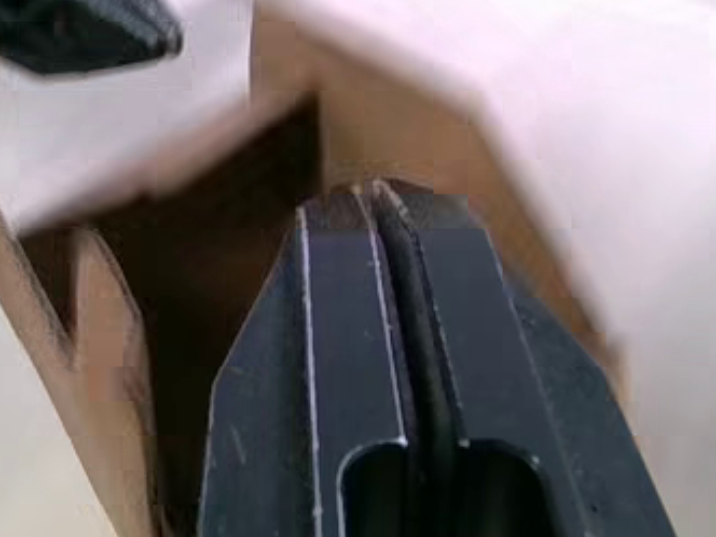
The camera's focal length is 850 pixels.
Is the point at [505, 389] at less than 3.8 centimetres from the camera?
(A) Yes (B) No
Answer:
(B) No
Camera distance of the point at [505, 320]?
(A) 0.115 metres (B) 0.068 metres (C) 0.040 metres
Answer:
(B) 0.068 metres
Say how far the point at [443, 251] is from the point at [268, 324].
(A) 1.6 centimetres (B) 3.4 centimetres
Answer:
(A) 1.6 centimetres
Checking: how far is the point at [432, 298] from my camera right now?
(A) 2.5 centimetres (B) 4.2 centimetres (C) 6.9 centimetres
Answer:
(C) 6.9 centimetres
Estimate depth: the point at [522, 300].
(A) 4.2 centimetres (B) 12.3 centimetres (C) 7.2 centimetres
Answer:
(C) 7.2 centimetres
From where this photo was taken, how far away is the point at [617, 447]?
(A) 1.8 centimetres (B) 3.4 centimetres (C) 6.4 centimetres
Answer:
(C) 6.4 centimetres
